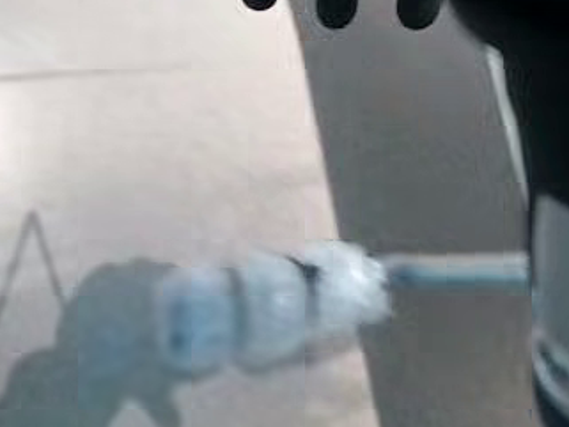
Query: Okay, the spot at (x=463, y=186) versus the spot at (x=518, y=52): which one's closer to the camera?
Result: the spot at (x=518, y=52)
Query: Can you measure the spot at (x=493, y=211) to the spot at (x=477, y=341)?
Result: 15.6 centimetres
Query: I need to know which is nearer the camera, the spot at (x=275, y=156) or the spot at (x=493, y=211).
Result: the spot at (x=275, y=156)
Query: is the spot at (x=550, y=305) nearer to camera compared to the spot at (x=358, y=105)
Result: yes
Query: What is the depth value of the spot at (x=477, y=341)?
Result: 62.9 centimetres
